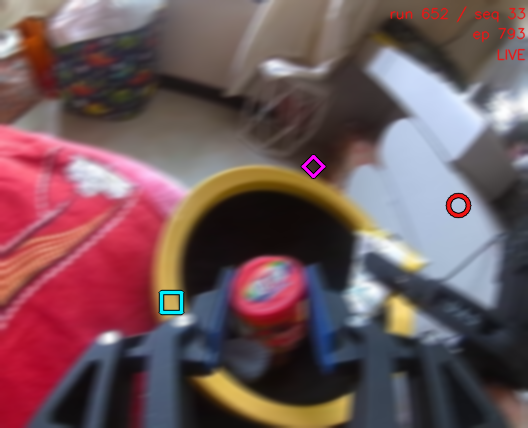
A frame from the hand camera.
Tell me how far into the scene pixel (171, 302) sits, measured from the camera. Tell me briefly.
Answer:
About 15.2 cm.
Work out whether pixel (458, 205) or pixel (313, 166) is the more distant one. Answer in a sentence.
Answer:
That's pixel (313, 166).
